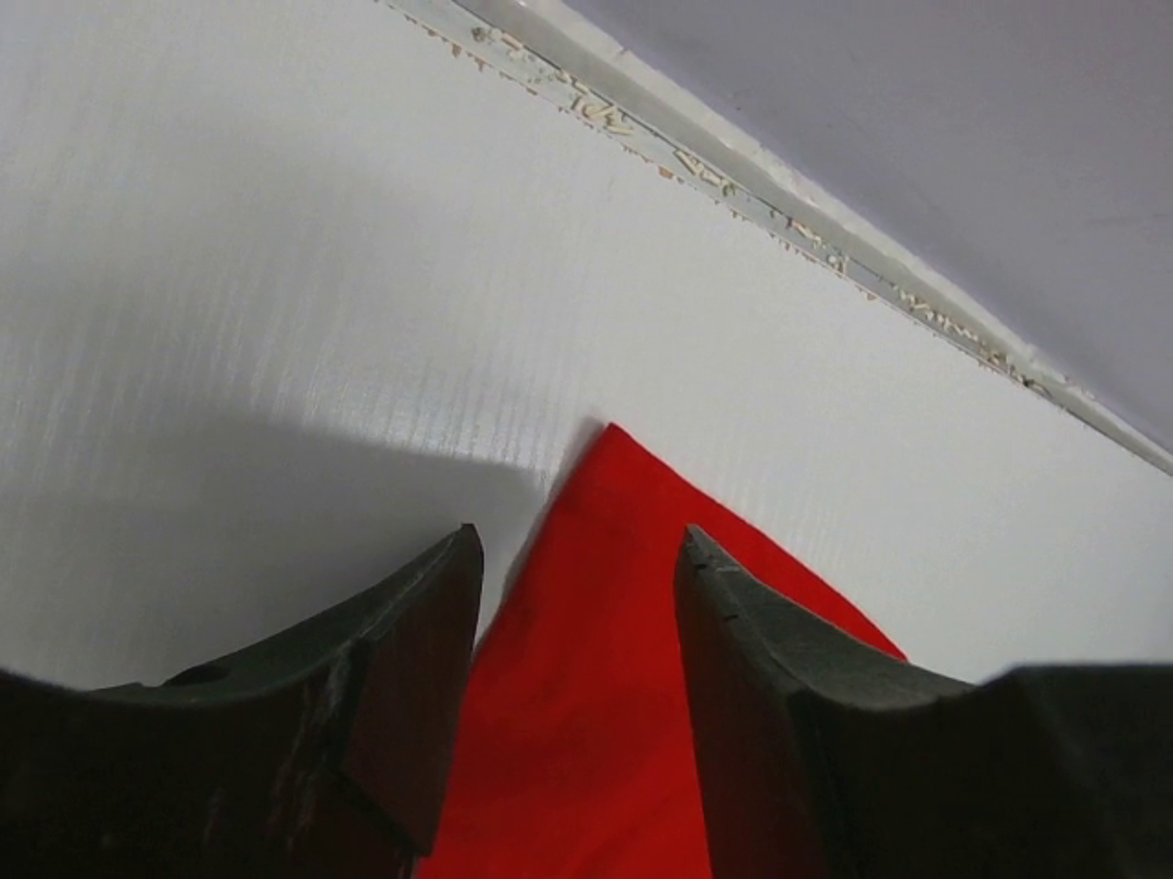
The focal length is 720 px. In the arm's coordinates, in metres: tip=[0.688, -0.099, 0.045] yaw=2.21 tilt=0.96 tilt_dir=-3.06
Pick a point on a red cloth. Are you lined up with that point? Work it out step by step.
Red cloth: at (572, 782)
Spot straight below the gripper: (523, 526)
Gap right in the picture ≈ 0.012 m
Gap up in the picture ≈ -0.065 m
Picture right, in the arm's axes = (cos(yaw), sin(yaw)) = (cos(2.21), sin(2.21)) = (-0.597, 0.803)
Picture up, in the arm's axes = (-sin(yaw), cos(yaw)) = (-0.803, -0.597)
Move = gap right × picture right + gap up × picture up = 0.012 × (-0.597, 0.803) + (-0.065) × (-0.803, -0.597) = (0.045, 0.048) m
Goal = tip + move = (0.688, -0.099) + (0.045, 0.048) = (0.733, -0.051) m
Length of the move = √(0.045² + 0.048²) = 0.066 m
Lined up (within 0.02 m)? 0.066 ≥ 0.02, so no
